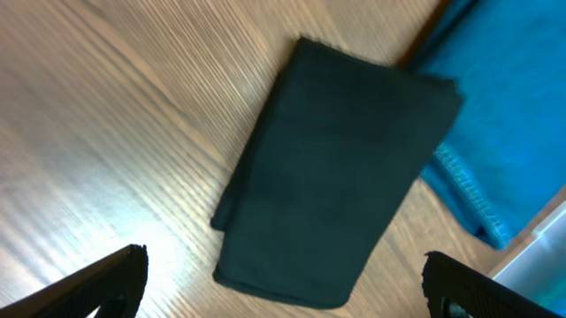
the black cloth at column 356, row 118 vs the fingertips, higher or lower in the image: higher
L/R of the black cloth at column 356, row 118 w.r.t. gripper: right
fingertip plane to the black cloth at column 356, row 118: 5.7 inches
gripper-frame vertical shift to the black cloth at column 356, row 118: up 0.1 inches
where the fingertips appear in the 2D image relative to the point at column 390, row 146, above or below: below
